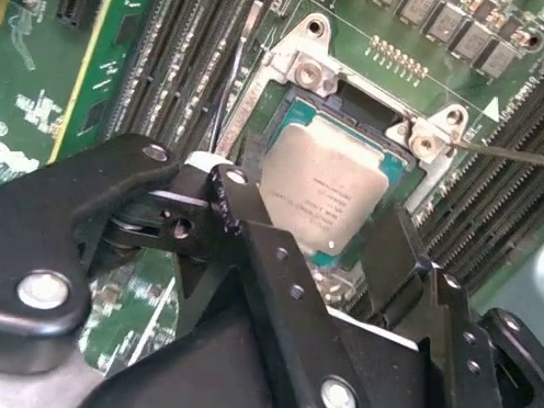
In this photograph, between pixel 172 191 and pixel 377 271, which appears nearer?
pixel 172 191

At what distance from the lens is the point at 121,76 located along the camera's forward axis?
149 mm

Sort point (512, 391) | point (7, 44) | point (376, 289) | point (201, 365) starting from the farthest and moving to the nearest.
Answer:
point (7, 44)
point (376, 289)
point (512, 391)
point (201, 365)

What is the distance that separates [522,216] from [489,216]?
0.042 ft

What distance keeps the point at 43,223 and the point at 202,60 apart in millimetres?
93

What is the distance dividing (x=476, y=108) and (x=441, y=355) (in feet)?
0.321

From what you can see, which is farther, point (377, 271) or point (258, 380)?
point (377, 271)

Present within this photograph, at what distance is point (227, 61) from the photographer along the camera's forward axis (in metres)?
0.147

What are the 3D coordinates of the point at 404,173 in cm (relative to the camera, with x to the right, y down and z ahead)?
(4.9, -1.1, 15.8)

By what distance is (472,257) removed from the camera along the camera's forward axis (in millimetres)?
172

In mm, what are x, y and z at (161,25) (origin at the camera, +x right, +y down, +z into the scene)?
(-36, -58, 143)

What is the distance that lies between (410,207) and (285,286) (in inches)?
4.06

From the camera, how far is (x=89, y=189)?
0.269ft

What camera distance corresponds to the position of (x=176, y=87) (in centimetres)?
15.1

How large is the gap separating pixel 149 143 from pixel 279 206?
0.067 metres

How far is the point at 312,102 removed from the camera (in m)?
0.148

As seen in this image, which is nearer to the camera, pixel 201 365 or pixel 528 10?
pixel 201 365

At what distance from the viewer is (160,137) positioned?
16.0cm

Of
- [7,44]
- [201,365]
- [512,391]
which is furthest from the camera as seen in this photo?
[7,44]

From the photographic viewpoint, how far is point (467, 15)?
0.134 metres

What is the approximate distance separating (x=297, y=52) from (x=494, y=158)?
79 millimetres

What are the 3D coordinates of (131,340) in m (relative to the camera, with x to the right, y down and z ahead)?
(-0.068, 0.066, 0.211)

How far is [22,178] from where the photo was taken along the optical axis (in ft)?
0.251
